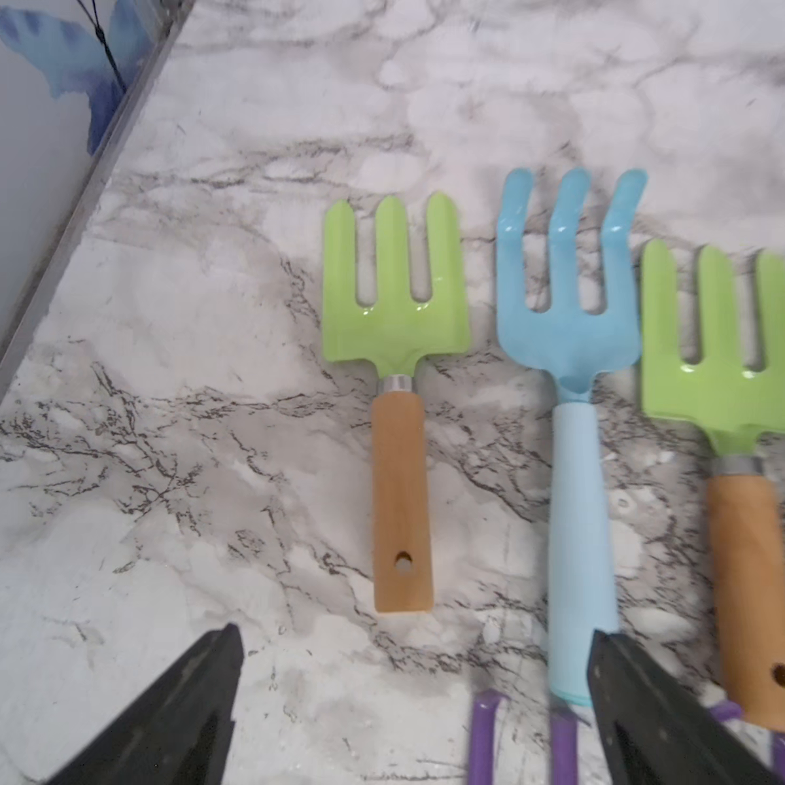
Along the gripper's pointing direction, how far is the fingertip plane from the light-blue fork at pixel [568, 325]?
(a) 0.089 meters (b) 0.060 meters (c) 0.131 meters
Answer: c
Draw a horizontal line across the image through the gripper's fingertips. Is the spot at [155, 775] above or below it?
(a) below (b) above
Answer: a
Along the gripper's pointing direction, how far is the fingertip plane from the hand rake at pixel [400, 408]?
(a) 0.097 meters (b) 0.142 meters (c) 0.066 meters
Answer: a
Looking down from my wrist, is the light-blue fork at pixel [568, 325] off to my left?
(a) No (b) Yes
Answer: a
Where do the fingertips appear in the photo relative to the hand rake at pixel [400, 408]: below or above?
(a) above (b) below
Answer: b
